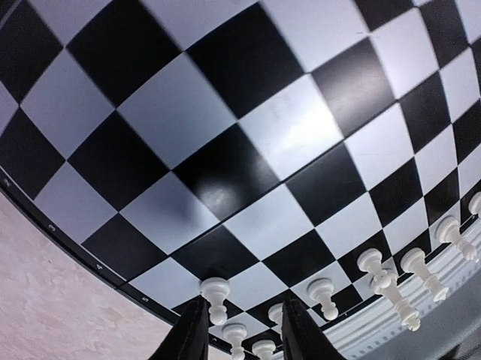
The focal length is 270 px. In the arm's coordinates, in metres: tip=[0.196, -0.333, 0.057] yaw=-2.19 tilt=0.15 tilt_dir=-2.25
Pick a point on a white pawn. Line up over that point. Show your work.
White pawn: at (214, 288)
Spot straight below the gripper: (233, 255)
Error right in the picture ≈ -0.010 m
Error up in the picture ≈ -0.018 m
Picture right, in the arm's axes = (cos(yaw), sin(yaw)) = (cos(-2.19), sin(-2.19)) = (-0.580, -0.814)
Picture up, in the arm's axes = (-sin(yaw), cos(yaw)) = (0.814, -0.580)
Move = error right × picture right + error up × picture up = -0.010 × (-0.580, -0.814) + (-0.018) × (0.814, -0.580) = (-0.009, 0.019) m
Goal = tip + move = (0.196, -0.333) + (-0.009, 0.019) = (0.187, -0.314) m
Distance to move = √((-0.009)² + 0.019²) = 0.021 m
Lined up already (within 0.02 m)? 0.021 ≥ 0.02, so no
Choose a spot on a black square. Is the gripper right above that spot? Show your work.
Black square: at (244, 58)
Spot straight below the gripper: (233, 255)
Error right in the picture ≈ 0.008 m
Error up in the picture ≈ 0.088 m
Picture right, in the arm's axes = (cos(yaw), sin(yaw)) = (cos(-2.19), sin(-2.19)) = (-0.580, -0.814)
Picture up, in the arm's axes = (-sin(yaw), cos(yaw)) = (0.814, -0.580)
Move = error right × picture right + error up × picture up = 0.008 × (-0.580, -0.814) + 0.088 × (0.814, -0.580) = (0.067, -0.058) m
Goal = tip + move = (0.196, -0.333) + (0.067, -0.058) = (0.263, -0.391) m
Distance to move = √(0.067² + (-0.058)²) = 0.089 m
Lined up (within 0.02 m)? 0.089 ≥ 0.02, so no
